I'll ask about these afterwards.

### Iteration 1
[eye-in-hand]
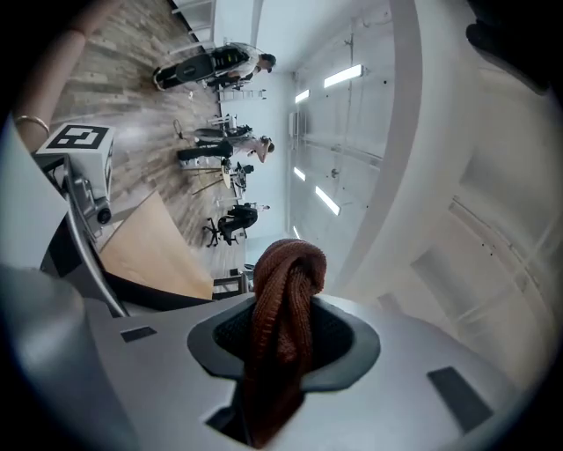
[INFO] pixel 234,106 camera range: 4.25 metres

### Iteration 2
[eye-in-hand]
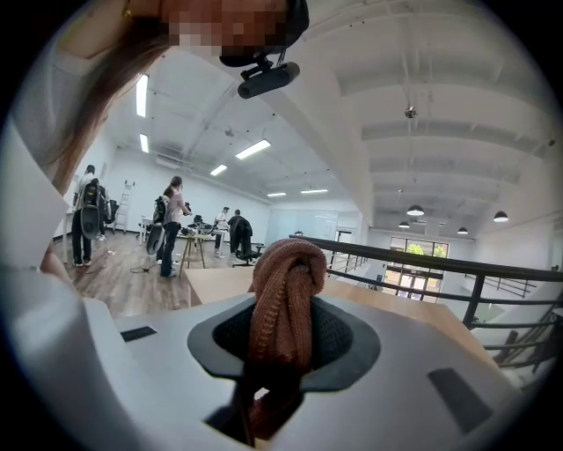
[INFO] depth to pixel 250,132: 3.44 metres
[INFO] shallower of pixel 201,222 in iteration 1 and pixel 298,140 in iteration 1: pixel 201,222 in iteration 1
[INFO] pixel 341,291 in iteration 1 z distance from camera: 1.73 metres
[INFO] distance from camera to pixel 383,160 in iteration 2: 3.27 metres
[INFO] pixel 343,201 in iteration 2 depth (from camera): 6.02 metres
